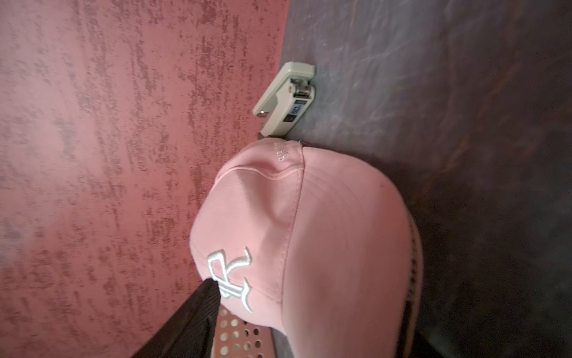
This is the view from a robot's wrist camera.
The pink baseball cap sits 0.7 inches from the gripper's fingertips.
